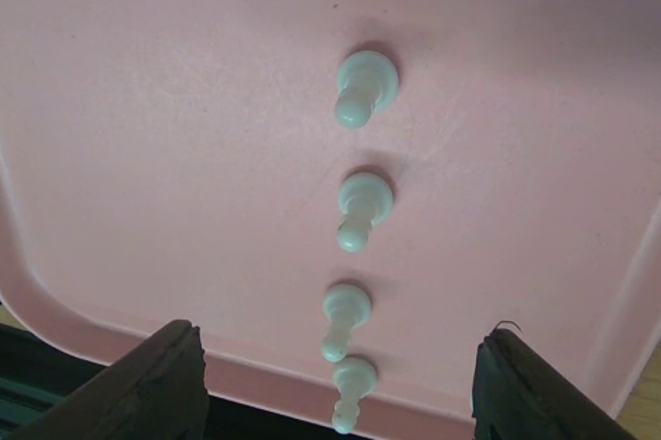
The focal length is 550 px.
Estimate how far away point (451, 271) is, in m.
0.165
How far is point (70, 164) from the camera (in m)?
0.180
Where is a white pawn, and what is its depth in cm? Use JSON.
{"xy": [355, 376], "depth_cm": 19.2}
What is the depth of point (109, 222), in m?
0.190
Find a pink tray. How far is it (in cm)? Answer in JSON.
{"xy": [130, 16], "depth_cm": 14.8}
